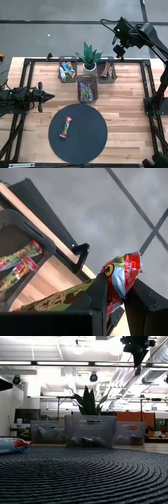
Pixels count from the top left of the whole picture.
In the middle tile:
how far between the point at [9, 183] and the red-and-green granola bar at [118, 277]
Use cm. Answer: 139.1 cm
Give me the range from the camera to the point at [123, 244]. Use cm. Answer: 160.5 cm
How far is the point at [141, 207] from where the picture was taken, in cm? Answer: 180.7 cm
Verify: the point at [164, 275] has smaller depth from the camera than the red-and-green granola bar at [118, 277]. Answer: no
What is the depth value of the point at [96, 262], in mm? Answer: 1441 mm
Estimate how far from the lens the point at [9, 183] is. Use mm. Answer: 1222 mm
